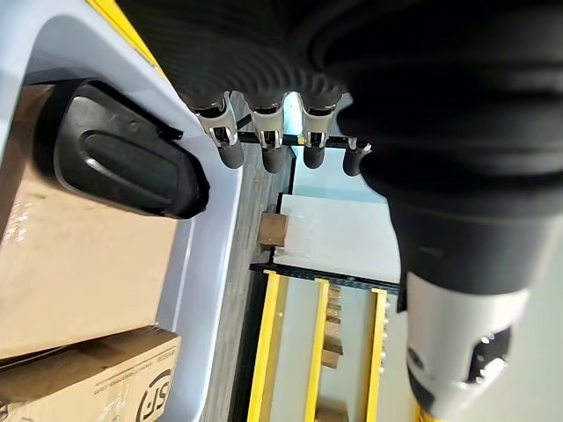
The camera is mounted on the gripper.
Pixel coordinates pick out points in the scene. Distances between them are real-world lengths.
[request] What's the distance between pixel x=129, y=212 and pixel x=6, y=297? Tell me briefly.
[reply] About 138 mm.
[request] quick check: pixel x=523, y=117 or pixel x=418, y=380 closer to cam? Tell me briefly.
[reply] pixel x=523, y=117
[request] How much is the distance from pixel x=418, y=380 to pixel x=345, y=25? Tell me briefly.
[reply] Looks like 87 mm.
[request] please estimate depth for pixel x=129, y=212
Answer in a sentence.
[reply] It's 331 mm away.
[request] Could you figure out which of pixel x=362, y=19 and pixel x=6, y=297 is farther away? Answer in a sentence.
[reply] Pixel x=6, y=297 is further.
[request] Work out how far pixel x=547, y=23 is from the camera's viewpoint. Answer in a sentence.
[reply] It's roughly 39 mm from the lens.
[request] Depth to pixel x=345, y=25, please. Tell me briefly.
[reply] 54 mm.
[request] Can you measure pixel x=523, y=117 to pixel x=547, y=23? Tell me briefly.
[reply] approx 13 mm
